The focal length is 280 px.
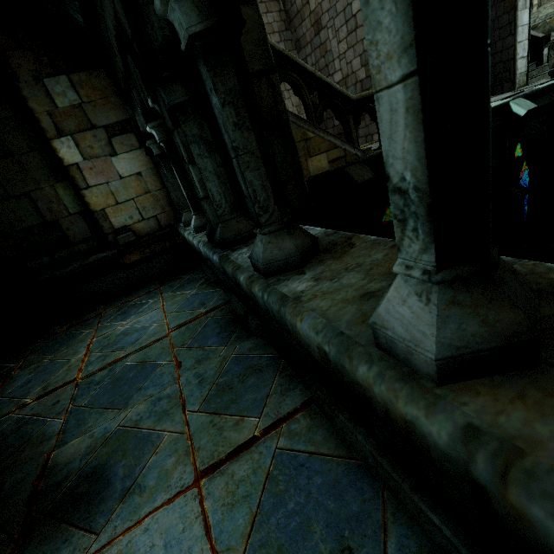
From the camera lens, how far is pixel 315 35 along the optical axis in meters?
9.91

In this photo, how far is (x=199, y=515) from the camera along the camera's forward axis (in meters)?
1.36

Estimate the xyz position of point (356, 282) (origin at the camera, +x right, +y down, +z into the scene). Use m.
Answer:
(0.33, 0.02, 1.14)

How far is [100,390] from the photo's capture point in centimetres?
263

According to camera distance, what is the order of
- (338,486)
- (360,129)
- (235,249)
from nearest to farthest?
(338,486) < (235,249) < (360,129)

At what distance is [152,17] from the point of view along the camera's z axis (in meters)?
1.67

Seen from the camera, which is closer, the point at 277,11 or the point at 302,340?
the point at 302,340

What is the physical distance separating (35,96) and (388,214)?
3031cm

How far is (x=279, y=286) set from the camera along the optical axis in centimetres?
133

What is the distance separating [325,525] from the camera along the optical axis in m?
1.17

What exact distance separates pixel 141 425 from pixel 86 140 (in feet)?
14.6

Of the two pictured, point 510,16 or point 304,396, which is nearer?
point 304,396

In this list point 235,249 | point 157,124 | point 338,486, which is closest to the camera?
point 338,486

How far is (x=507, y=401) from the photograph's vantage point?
0.54 meters

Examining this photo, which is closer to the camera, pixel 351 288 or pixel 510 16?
pixel 351 288

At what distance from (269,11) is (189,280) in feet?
38.1

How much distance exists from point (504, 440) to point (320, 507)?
1.07m

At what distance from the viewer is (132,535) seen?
4.50 feet

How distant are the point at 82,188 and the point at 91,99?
1.34 metres

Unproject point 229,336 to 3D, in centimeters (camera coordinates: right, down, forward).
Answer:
(-47, 59, 273)

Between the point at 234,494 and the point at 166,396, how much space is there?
3.55 feet

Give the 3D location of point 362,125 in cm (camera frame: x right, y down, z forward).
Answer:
(303, -538, 986)

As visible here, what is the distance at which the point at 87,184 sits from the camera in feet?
14.8
